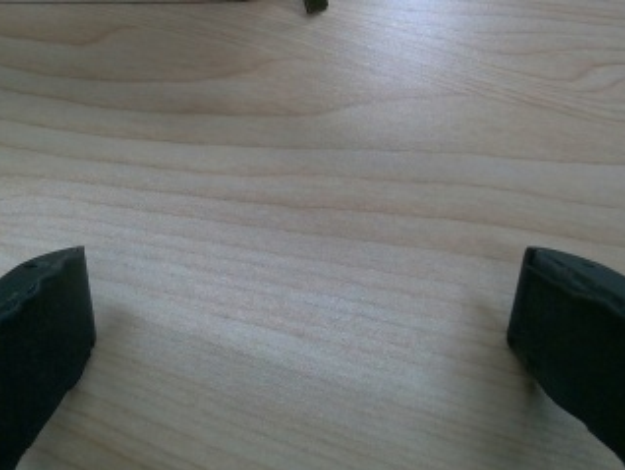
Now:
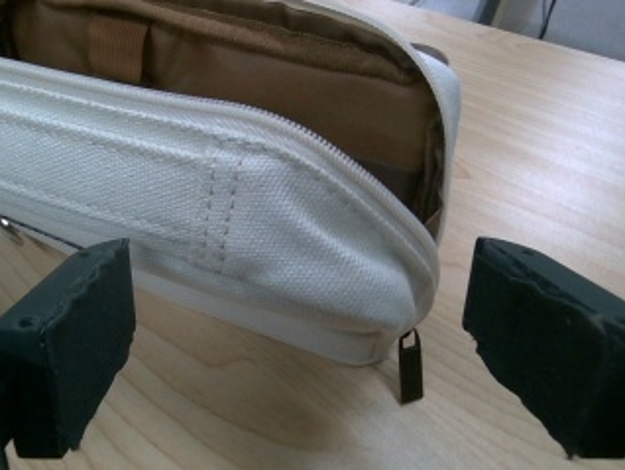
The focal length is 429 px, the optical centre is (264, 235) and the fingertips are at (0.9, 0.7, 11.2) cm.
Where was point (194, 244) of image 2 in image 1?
out of view
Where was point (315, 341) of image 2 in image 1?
out of view
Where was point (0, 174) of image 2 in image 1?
out of view
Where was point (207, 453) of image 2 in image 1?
[108, 112]
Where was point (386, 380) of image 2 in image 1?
[285, 5]
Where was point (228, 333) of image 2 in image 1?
[93, 12]
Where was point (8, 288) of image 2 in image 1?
out of view
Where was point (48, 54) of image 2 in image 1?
out of view
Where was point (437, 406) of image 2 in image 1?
[343, 10]
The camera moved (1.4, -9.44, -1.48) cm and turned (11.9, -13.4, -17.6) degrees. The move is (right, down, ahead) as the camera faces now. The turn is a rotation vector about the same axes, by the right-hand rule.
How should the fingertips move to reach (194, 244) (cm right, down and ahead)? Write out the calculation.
Match in image 1: out of view, so can't triangulate
Depth ≈ 9.6 cm
Right of the camera = (x - centre x) × depth / focal length = (194 - 264) × 9.6 / 429 = -1.6 cm
Down from the camera = (y - centre y) × depth / focal length = (244 - 235) × 9.6 / 429 = 0.2 cm
From the fingertips = (right, down, depth) - fingertips = (-1.6, 0.2, 9.6) - (0.9, 0.7, 11.2) = (-2.5, -0.5, -1.6) cm
Between the fingers? maybe
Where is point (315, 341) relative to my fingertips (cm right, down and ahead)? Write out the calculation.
Match in image 1: out of view, so can't triangulate
Depth ≈ 12.0 cm
Right of the camera = (x - centre x) × depth / focal length = (315 - 264) × 12.0 / 429 = 1.4 cm
Down from the camera = (y - centre y) × depth / focal length = (341 - 235) × 12.0 / 429 = 3.0 cm
From the fingertips = (right, down, depth) - fingertips = (1.4, 3.0, 12.0) - (0.9, 0.7, 11.2) = (0.5, 2.3, 0.8) cm
Between the fingers? no
